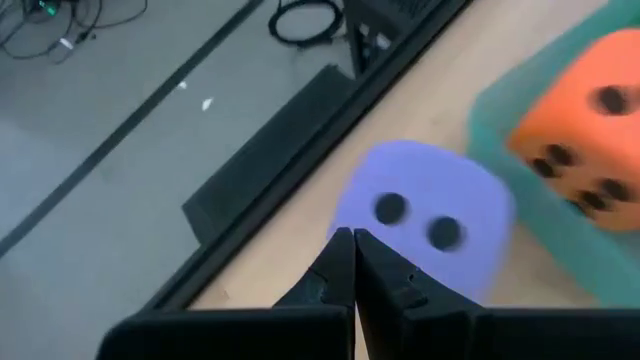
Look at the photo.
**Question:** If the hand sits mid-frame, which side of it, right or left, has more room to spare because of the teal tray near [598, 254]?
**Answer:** Left

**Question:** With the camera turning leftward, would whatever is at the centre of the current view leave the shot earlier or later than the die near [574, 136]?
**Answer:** Later

